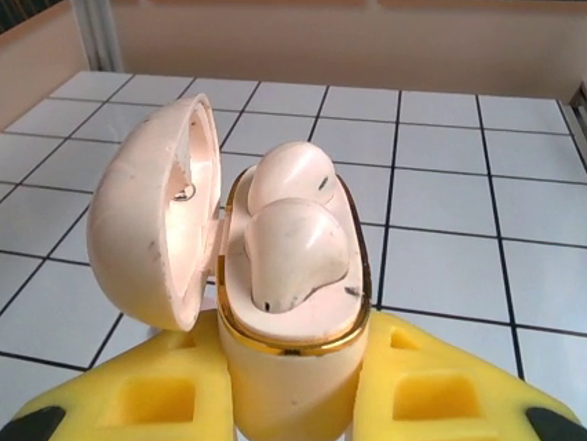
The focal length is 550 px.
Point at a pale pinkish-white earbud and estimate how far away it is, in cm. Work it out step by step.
Pixel: (295, 240)
Edge pixels: (290, 197), (304, 299)
Apparent span = sqrt((304 - 290)^2 + (299 - 197)^2) = 103 px
True span: about 1.4 cm
Depth = focal length * true span / apparent span = 550 * 1.4 / 103 = 7.5 cm
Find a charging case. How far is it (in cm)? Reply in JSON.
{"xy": [160, 237], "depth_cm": 6.5}
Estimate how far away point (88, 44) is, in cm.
87.5
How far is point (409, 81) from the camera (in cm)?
80.6
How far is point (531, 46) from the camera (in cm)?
74.2
